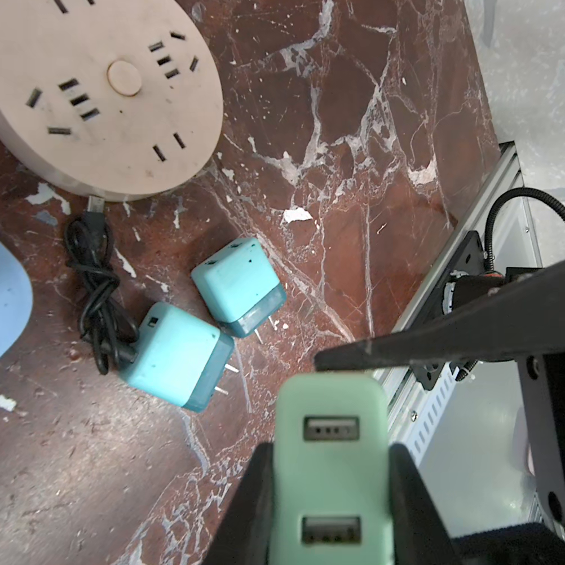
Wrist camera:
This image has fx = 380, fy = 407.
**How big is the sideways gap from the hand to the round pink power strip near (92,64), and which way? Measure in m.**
0.107 left

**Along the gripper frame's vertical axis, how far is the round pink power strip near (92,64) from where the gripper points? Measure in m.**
0.081 up

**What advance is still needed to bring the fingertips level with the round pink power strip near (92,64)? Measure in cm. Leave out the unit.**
12.4

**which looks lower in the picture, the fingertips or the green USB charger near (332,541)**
the green USB charger near (332,541)

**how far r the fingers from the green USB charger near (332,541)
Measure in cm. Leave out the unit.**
1.7

